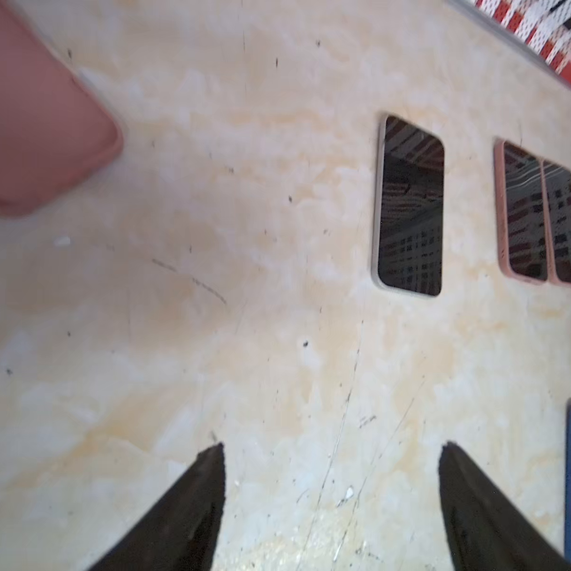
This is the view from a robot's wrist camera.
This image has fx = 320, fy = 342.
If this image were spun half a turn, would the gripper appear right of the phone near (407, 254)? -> yes
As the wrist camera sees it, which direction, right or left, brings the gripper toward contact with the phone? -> right
